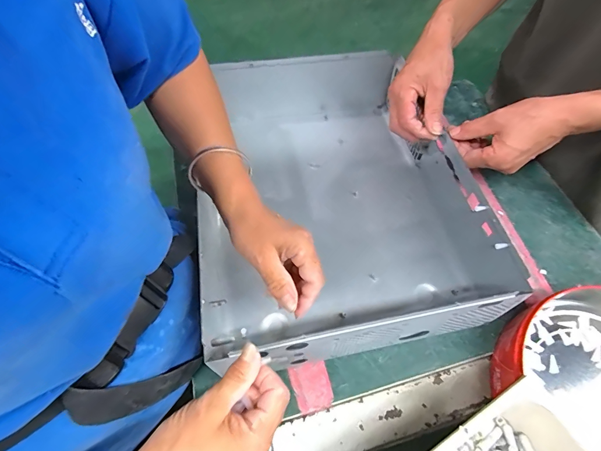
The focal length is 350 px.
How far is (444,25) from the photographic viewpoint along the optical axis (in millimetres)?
435

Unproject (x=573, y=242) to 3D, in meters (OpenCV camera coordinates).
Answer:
(0.395, 0.024, 0.474)

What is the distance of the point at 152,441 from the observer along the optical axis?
0.225m

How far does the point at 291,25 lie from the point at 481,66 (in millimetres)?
1349

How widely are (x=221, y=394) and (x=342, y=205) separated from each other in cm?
33.8

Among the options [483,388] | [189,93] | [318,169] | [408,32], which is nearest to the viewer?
[189,93]

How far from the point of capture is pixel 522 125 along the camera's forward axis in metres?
0.374

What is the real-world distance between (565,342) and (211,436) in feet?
1.382

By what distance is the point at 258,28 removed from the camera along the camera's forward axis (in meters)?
2.543

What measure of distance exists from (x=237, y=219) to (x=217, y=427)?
0.158 metres

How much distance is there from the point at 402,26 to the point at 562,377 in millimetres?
2326

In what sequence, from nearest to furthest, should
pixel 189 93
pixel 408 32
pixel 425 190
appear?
pixel 189 93
pixel 425 190
pixel 408 32

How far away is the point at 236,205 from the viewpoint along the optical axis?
1.017ft

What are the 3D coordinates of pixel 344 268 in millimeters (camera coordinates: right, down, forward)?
(62, 59, 469)

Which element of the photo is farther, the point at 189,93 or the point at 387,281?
the point at 387,281

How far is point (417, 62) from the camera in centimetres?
42.5

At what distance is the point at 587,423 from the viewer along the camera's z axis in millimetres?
359

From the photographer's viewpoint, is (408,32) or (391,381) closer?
(391,381)

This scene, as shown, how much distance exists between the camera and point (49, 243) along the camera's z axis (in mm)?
170

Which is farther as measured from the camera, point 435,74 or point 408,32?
point 408,32

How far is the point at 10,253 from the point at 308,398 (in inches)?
12.67

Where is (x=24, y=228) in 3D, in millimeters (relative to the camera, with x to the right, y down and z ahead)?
(-122, 1, 161)

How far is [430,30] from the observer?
436 millimetres
